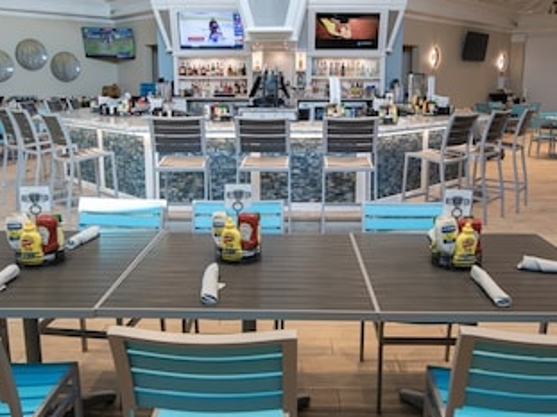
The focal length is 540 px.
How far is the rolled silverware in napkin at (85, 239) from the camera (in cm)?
234.0
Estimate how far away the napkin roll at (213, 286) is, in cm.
175.9
